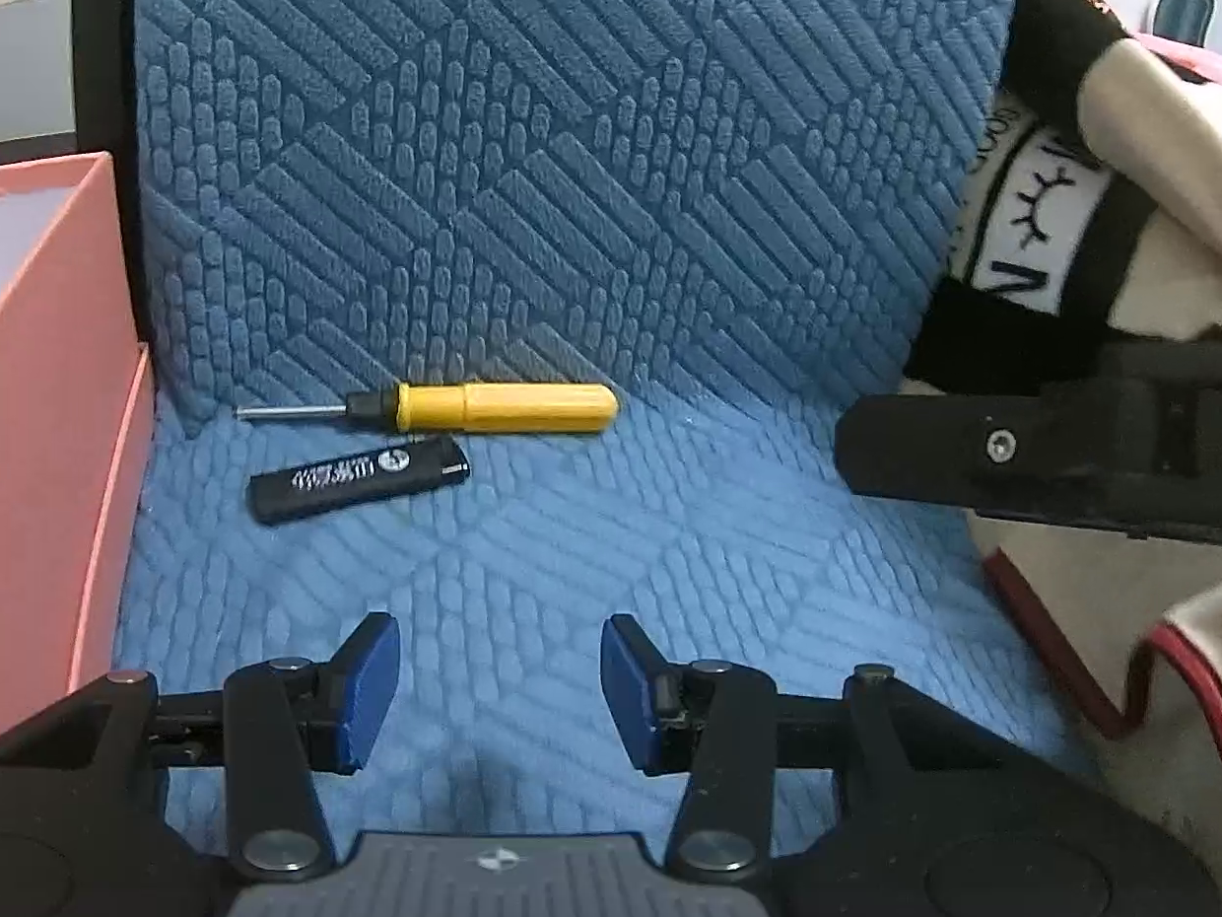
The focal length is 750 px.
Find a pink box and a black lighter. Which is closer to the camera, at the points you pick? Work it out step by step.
Pink box: at (12, 393), depth ~ 15.1 cm
Black lighter: at (359, 480), depth ~ 27.6 cm
Compare the depths: 15.1 < 27.6
Closer: pink box
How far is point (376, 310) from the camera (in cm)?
29.2
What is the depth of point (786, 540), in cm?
28.7
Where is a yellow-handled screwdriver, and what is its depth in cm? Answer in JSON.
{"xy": [475, 408], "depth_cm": 30.5}
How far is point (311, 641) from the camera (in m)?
0.228
